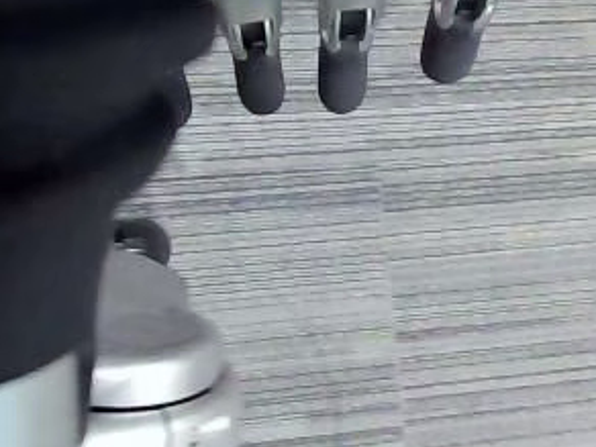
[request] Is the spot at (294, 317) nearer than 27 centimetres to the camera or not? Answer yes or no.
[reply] no
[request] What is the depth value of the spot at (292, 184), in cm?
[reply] Depth: 60.8 centimetres.
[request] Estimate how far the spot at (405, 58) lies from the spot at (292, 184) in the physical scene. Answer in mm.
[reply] Roughly 167 millimetres.
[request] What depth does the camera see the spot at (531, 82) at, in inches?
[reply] Close to 26.2 inches.
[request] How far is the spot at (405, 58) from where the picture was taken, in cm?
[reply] Approximately 63.5 centimetres.
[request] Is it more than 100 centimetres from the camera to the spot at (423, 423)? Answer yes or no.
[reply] no
